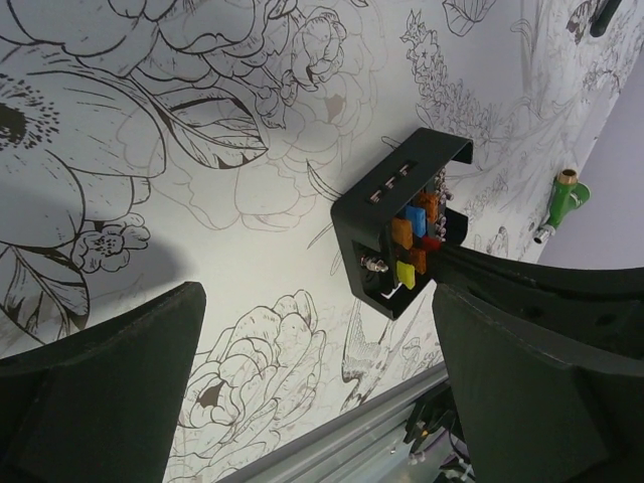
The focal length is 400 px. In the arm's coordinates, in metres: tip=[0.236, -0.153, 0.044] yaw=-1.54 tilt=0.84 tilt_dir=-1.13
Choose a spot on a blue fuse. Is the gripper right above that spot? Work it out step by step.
Blue fuse: pixel (417, 215)
Spot straight below the gripper: (241, 247)
Offset right in the picture ≈ 0.092 m
Offset up in the picture ≈ -0.008 m, after correcting for the viewing angle (in raw pixels, the point is above the landing spot)
Picture right, in the arm's axes = (cos(yaw), sin(yaw)) = (cos(-1.54), sin(-1.54)) = (0.031, -1.000)
Picture up, in the arm's axes = (-sin(yaw), cos(yaw)) = (1.000, 0.031)
Move = offset right × picture right + offset up × picture up = 0.092 × (0.031, -1.000) + (-0.008) × (1.000, 0.031) = (-0.005, -0.092) m
Target = tip + move = (0.236, -0.153) + (-0.005, -0.092) = (0.231, -0.245) m
Distance to move = √((-0.005)² + (-0.092)²) = 0.092 m
Lined up (within 0.02 m)? 0.092 ≥ 0.02, so no
